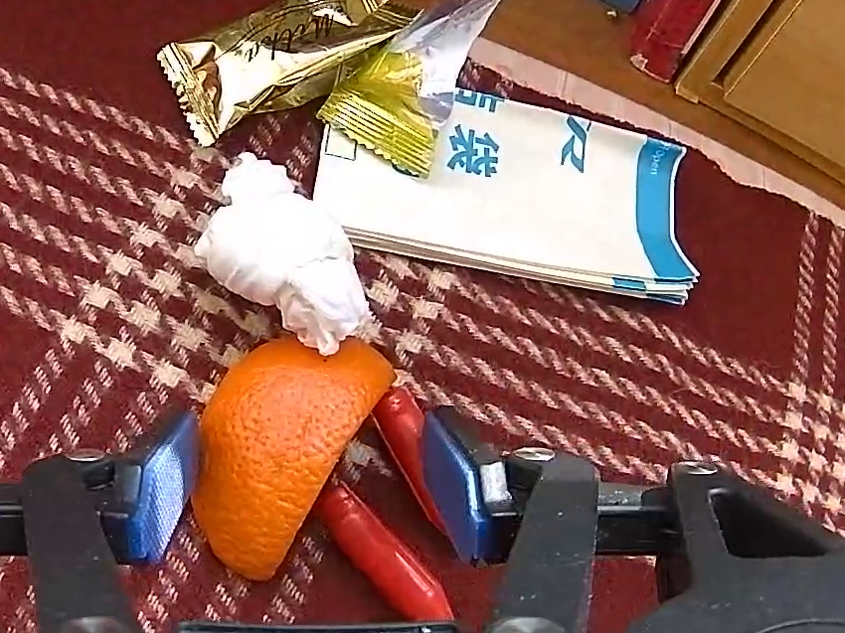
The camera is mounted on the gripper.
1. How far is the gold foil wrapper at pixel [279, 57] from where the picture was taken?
213 millimetres
